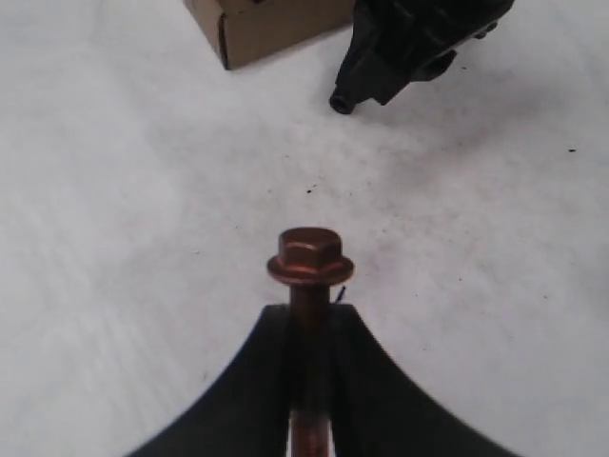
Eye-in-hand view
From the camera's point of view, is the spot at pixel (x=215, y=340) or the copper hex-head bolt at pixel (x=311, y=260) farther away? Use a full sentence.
Between the copper hex-head bolt at pixel (x=311, y=260) and the spot at pixel (x=215, y=340), the greater distance from the camera belongs to the spot at pixel (x=215, y=340).
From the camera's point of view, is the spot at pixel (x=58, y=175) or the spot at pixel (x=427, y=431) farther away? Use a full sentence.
Between the spot at pixel (x=427, y=431) and the spot at pixel (x=58, y=175), the greater distance from the camera belongs to the spot at pixel (x=58, y=175).
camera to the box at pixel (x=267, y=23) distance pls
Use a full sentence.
The image puts the box at pixel (x=267, y=23) at a depth of 30.3 cm.
